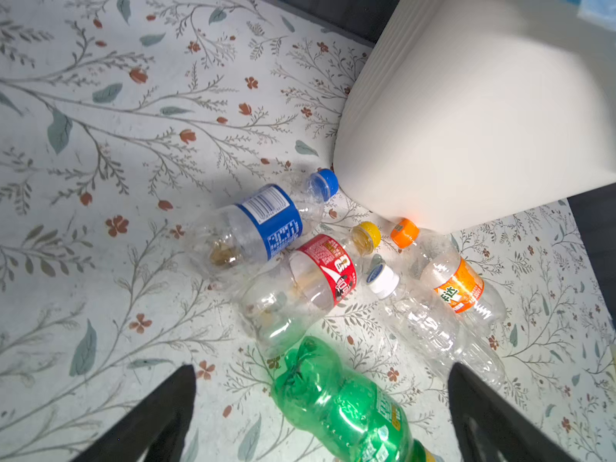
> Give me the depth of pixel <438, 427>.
282 mm
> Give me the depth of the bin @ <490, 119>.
168 mm
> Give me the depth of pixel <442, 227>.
308 mm
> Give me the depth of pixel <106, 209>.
227 mm
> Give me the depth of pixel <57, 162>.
224 mm
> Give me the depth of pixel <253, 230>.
209 mm
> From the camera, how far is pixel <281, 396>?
198 mm
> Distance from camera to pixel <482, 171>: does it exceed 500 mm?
nope
